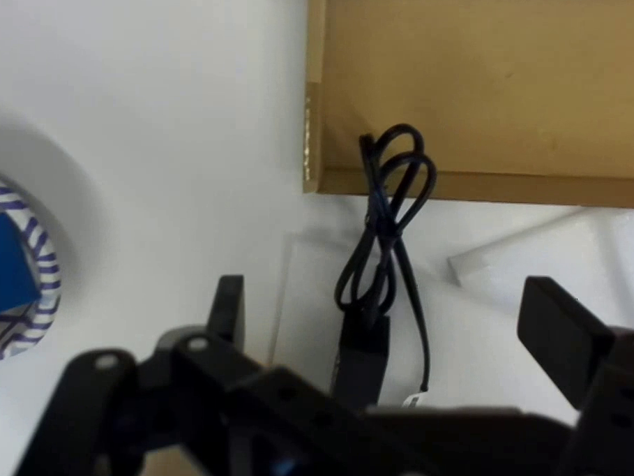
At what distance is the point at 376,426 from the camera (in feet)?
0.269

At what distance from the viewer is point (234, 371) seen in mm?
102

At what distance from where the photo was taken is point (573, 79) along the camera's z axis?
29.0 cm

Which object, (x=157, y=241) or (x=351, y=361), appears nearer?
(x=351, y=361)

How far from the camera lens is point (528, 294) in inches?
6.23

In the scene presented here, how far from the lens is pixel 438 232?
0.328 metres

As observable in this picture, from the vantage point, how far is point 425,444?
89 mm

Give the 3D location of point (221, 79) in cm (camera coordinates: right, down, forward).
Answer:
(-5.6, -9.3, 29.7)

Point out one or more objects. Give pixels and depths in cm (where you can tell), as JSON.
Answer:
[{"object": "cardboard box", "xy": [517, 88], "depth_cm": 29.2}, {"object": "black brick", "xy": [362, 354], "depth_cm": 28.5}, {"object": "bundled black cable", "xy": [384, 224]}]

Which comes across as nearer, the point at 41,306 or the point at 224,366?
the point at 224,366

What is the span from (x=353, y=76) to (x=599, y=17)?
0.426ft

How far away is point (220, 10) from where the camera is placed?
284mm

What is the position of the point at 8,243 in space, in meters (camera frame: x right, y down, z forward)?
(-0.191, 0.004, 0.306)

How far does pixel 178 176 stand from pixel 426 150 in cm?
15.3

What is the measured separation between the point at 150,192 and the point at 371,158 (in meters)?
0.148

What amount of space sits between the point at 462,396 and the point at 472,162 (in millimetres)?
168

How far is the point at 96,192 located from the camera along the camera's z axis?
32.4 centimetres

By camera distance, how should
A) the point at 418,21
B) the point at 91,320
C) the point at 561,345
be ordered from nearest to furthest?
the point at 561,345
the point at 418,21
the point at 91,320
